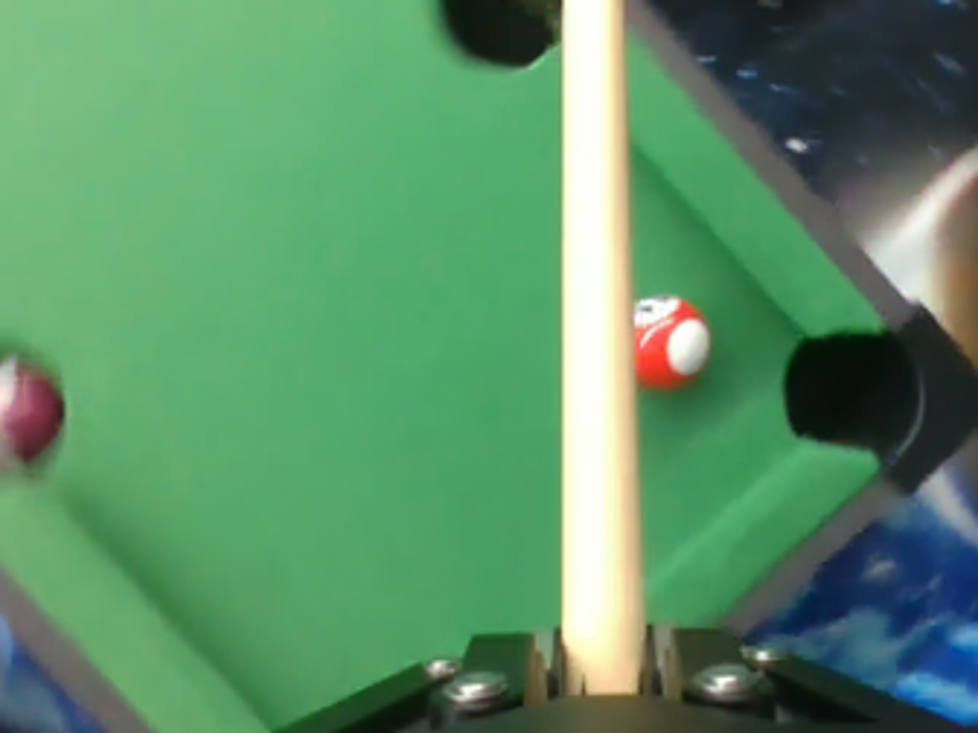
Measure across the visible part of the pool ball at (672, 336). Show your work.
Real span ~ 2.4 cm
Edges: (672, 298), (672, 388)
Span in pixels = 388 - 298 = 90 px
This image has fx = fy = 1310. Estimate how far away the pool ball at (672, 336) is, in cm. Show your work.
Depth = focal length * real span / span in pixels = 1310 * 2.4 / 90 = 34.9 cm
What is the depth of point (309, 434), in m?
0.349
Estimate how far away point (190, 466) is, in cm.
34.4
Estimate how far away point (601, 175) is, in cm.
19.0
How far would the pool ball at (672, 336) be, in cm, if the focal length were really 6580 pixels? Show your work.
Depth = focal length * real span / span in pixels = 6580 * 2.4 / 90 = 175.5 cm
